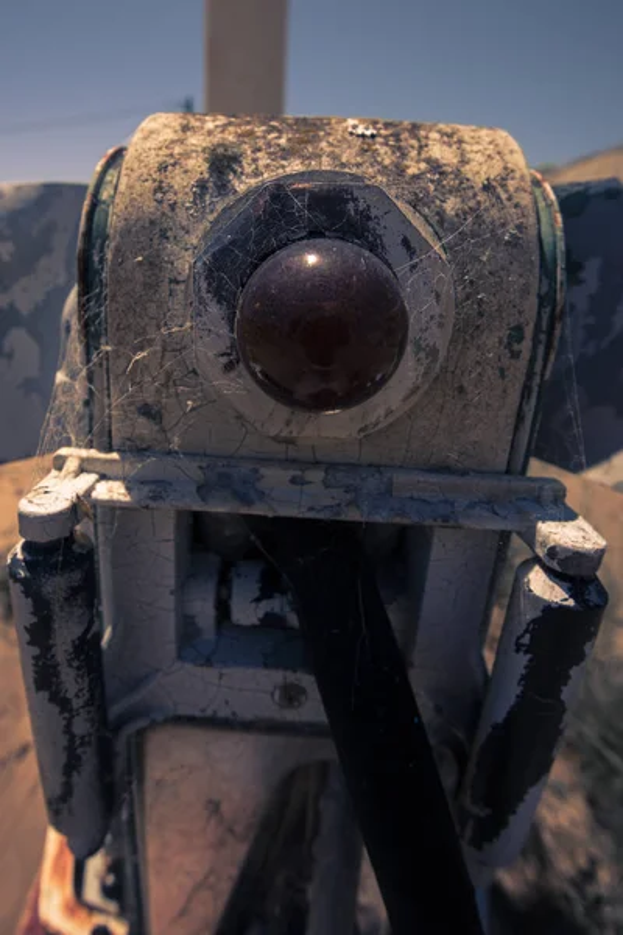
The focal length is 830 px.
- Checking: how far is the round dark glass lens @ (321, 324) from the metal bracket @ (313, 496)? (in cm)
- ~7.4 centimeters.
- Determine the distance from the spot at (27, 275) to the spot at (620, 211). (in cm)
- ~28.3 centimeters.
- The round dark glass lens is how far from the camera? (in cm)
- ~26.4 centimeters.
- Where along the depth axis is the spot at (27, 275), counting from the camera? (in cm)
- ~41.1 centimeters.
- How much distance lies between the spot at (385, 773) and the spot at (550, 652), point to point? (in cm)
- ~7.4 centimeters.
